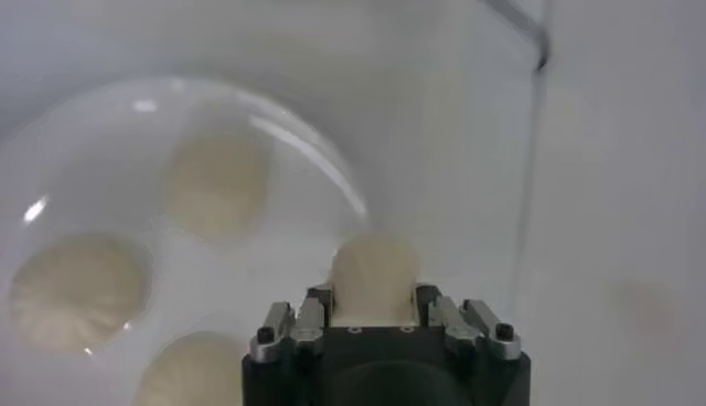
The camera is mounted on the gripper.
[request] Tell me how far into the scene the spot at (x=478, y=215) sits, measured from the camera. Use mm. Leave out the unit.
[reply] 404
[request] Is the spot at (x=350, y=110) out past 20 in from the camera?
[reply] Nope.
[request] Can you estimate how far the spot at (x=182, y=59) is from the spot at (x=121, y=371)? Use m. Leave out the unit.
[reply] 0.255
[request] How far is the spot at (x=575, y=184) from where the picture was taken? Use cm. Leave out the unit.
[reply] 44.6
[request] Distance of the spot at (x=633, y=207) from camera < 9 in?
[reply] Nope.
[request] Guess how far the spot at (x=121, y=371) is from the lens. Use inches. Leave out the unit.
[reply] 11.2
